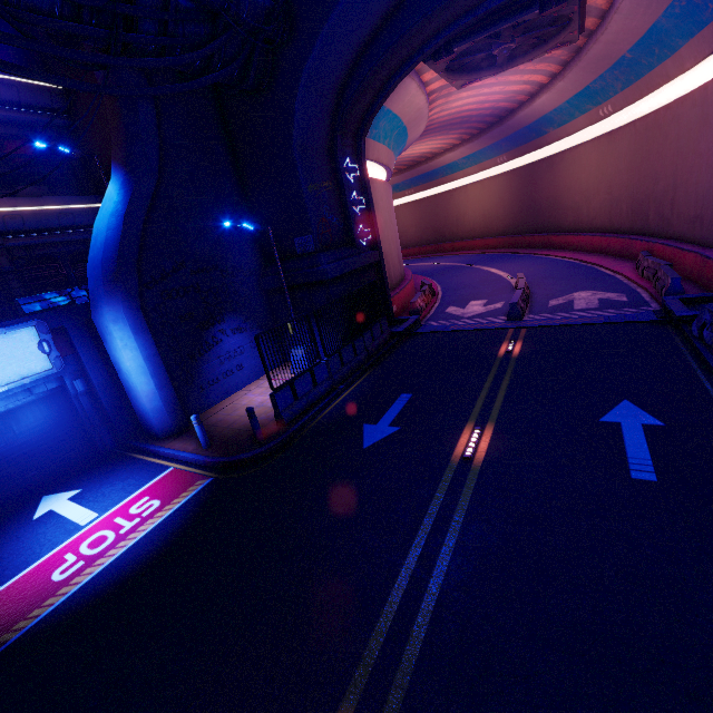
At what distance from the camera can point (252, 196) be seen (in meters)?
14.6

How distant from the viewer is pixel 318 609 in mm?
5305

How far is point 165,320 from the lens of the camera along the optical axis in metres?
11.9

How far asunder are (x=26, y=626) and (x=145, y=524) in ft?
7.51

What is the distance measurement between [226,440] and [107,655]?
5.59 meters

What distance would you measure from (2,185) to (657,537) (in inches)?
907

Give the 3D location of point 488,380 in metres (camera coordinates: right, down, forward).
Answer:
(4.09, 0.74, 11.03)

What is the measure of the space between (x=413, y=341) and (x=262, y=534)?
10995 millimetres

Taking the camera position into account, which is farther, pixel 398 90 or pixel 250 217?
pixel 398 90

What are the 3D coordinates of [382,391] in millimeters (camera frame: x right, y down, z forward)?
(874, 1171, 11898)

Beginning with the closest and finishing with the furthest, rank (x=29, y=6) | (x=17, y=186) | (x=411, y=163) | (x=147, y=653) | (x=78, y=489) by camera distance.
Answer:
(x=147, y=653) → (x=29, y=6) → (x=78, y=489) → (x=17, y=186) → (x=411, y=163)

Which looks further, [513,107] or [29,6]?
[513,107]

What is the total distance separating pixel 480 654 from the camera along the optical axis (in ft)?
14.2

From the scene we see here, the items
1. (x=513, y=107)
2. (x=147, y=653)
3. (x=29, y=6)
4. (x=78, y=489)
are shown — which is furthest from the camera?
(x=513, y=107)

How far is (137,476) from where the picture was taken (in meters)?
10.1

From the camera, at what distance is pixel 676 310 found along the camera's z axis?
11.9m

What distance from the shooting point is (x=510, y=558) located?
5414mm

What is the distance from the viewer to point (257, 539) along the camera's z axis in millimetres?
6871

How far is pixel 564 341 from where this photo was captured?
12.6m

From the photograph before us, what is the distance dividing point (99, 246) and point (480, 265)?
29415 mm

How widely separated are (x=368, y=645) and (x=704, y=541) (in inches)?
194

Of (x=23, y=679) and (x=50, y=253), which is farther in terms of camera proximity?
(x=50, y=253)

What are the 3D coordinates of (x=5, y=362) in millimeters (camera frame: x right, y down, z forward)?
(-9451, 165, 9586)
